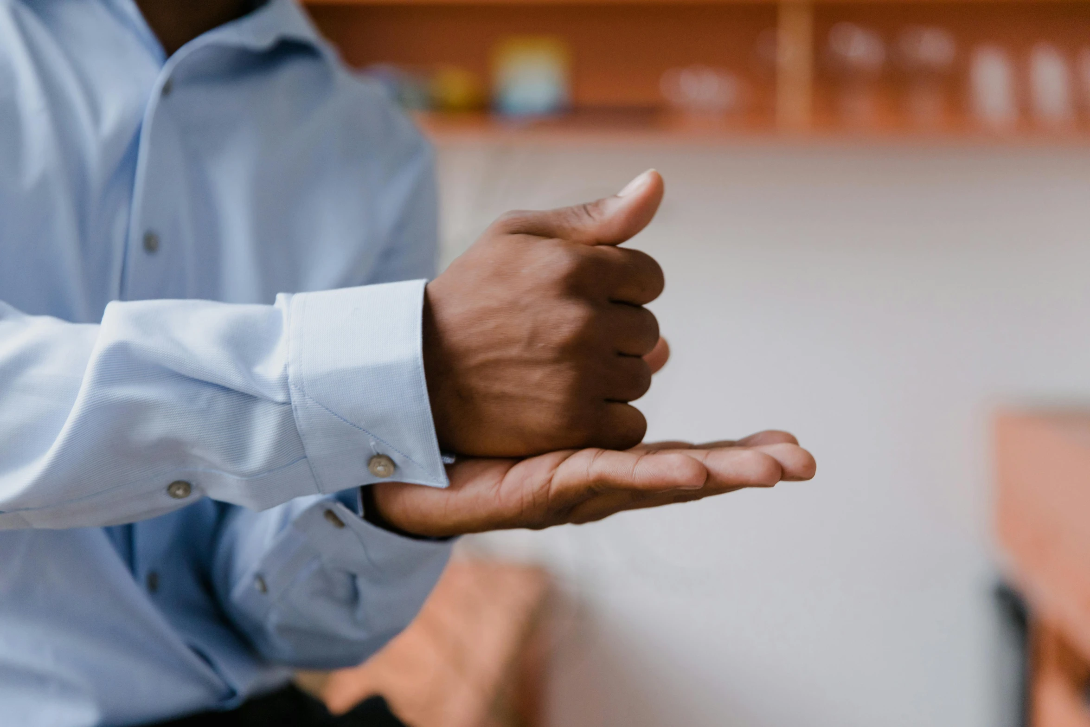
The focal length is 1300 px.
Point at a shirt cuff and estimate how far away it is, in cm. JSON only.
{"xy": [362, 385], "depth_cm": 54.9}
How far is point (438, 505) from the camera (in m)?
0.596
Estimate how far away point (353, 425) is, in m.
0.558
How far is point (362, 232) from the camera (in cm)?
78.8
